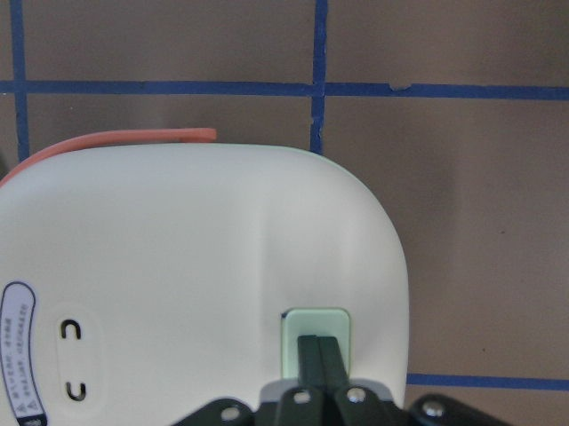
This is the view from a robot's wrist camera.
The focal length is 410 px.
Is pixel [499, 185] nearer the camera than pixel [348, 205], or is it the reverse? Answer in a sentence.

Pixel [348, 205] is nearer the lens.

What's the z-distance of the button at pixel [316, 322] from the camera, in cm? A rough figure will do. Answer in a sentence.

I'd estimate 15 cm.

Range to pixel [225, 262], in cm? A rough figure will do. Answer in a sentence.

The camera is 16 cm from pixel [225, 262].

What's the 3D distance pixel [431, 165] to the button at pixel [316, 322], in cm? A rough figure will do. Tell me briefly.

Looks like 21 cm.

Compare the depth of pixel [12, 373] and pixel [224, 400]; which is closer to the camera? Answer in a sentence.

That would be pixel [224, 400].

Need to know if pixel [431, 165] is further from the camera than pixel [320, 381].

Yes

